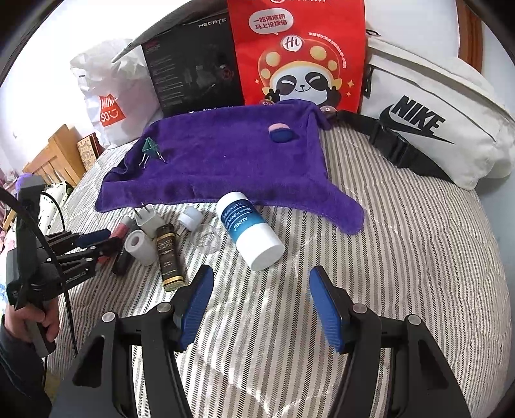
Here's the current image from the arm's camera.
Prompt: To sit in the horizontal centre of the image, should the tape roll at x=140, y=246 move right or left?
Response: right

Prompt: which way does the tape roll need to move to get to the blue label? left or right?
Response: right

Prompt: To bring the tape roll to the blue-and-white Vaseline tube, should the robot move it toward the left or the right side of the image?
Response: right

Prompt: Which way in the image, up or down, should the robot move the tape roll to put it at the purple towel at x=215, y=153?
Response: up

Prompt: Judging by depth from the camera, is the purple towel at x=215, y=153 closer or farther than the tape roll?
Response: farther

